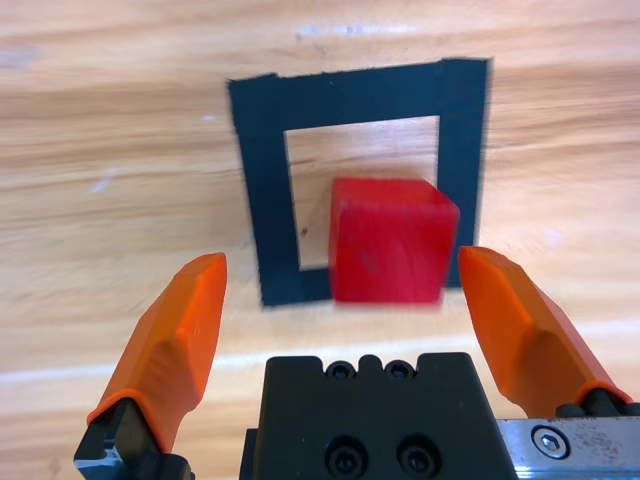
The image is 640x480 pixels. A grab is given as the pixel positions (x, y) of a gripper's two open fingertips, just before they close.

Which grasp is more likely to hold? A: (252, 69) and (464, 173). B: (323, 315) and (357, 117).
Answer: B

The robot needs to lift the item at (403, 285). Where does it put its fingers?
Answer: [[274, 209], [473, 257]]

